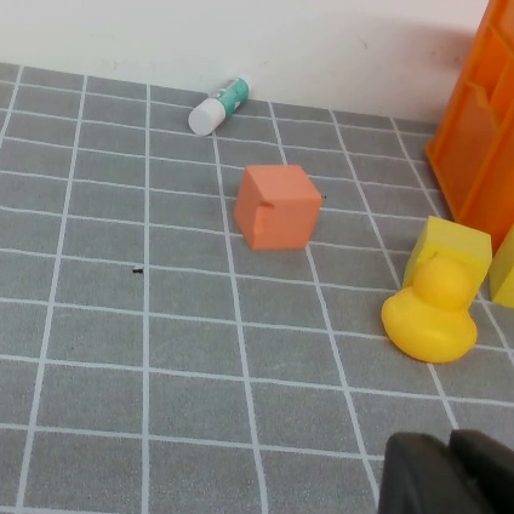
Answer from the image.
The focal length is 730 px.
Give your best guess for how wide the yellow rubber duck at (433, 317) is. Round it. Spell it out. Five centimetres.
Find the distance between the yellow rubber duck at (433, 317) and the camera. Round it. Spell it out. Thirty-eight centimetres.
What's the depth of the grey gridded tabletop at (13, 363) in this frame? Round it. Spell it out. Thirty-five centimetres.
